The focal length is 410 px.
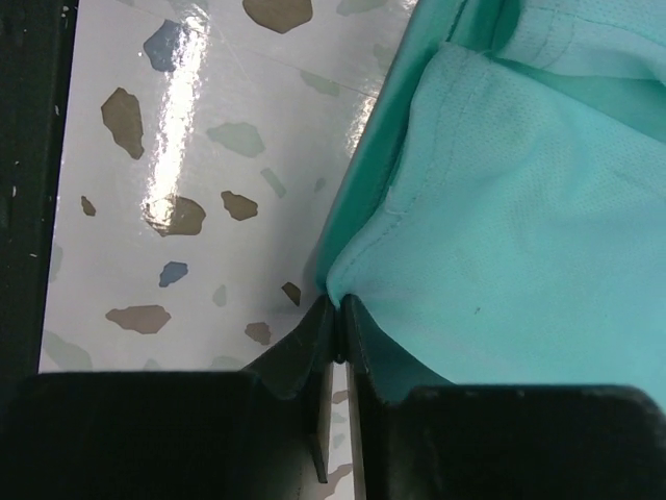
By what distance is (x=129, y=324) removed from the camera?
0.473ft

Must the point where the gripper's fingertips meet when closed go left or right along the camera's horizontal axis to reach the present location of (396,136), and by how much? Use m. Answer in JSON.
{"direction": "right", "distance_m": 0.019}

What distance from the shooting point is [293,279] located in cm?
14.7

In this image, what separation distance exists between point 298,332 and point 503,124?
85mm

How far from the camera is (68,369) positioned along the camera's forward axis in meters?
0.147

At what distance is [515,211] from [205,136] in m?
0.105

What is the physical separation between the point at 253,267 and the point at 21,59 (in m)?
0.086

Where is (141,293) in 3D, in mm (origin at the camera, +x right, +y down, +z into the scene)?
(-69, 13, 140)

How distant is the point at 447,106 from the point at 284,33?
0.172 ft

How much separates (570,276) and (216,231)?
0.435 feet

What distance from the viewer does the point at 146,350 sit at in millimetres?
149

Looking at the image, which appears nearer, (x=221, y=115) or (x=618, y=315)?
(x=221, y=115)

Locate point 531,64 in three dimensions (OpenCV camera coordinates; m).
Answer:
(0.055, -0.056, 0.118)

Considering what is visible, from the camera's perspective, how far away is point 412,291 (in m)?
0.149

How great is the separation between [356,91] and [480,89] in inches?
1.45

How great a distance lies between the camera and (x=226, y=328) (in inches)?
5.93

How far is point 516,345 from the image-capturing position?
0.167 m

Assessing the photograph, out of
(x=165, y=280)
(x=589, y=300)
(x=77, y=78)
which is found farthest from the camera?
(x=589, y=300)

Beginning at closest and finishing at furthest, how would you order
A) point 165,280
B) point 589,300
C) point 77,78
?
point 77,78, point 165,280, point 589,300

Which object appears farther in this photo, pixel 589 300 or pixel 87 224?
pixel 589 300

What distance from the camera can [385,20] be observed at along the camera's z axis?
4.75 inches

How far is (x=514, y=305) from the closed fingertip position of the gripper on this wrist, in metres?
0.069

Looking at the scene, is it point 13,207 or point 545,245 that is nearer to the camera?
point 13,207

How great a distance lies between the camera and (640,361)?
18.0 cm

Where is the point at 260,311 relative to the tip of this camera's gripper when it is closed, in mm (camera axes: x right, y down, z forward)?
(-28, 2, 1)

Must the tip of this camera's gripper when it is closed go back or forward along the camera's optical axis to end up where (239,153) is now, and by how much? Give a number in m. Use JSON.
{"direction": "back", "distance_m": 0.021}

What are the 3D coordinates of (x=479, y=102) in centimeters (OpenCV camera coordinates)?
(4.1, -4.5, 12.0)
